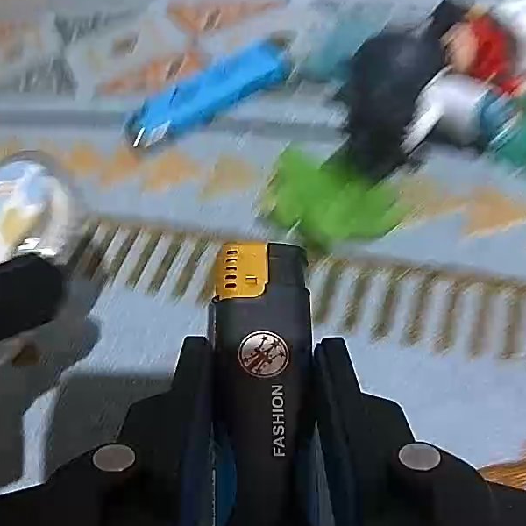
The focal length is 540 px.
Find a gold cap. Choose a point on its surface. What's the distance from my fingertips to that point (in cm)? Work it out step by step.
Where the fingertips would meet: at (261, 365), depth ~ 12.9 cm
Gold cap: at (242, 273), depth ~ 12.5 cm
Ahead = object depth - fingertip depth = 12.5 - 12.9 = -0.4 cm
Right of the fingertips ~ -0.4 cm
Down from the fingertips ~ -2.3 cm
Total distance = sqrt(ahead**2 + right**2 + down**2) = sqrt((-0.4)**2 + (-0.4)**2 + (-2.3)**2) = 2.4 cm
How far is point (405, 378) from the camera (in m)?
0.15
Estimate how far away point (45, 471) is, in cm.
16.0
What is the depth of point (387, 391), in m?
0.15
